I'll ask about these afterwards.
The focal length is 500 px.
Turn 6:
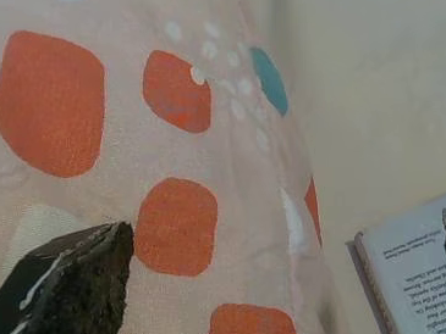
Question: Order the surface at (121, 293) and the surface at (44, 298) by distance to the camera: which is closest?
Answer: The surface at (44, 298).

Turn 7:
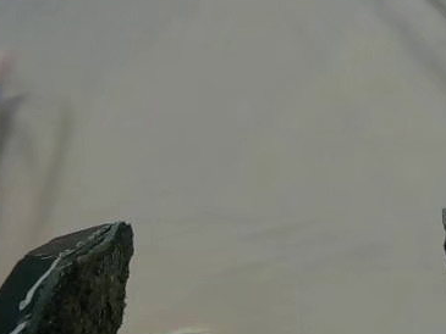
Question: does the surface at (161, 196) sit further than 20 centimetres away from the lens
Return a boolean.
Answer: True

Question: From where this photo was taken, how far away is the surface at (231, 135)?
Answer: ~53.6 centimetres.

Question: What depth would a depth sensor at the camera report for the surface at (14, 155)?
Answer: ~54.7 centimetres.

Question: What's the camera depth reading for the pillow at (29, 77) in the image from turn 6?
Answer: ~12.0 centimetres.

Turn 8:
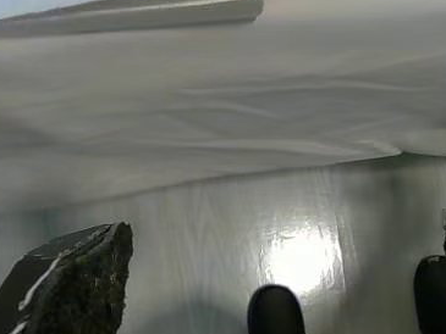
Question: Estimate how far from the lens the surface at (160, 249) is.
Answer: ~64.2 centimetres.

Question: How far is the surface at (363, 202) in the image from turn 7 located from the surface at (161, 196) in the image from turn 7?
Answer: ~19.2 centimetres.

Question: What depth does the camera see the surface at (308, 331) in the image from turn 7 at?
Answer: ~37.5 centimetres.

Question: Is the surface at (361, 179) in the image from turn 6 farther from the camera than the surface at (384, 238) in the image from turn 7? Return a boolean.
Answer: False

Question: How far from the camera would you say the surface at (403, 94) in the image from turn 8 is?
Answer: ~30.0 centimetres.

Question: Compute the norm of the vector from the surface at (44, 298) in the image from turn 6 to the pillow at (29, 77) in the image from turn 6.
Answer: ~6.6 centimetres.

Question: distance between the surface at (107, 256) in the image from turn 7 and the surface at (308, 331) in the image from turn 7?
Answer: ~31.6 centimetres.

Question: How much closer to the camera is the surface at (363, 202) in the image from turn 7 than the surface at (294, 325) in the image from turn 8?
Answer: 14.3 centimetres.

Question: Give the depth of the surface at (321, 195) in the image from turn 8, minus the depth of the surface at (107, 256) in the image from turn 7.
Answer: 55.9 centimetres.

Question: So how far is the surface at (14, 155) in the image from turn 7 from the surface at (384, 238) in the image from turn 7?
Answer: ~39.3 centimetres.

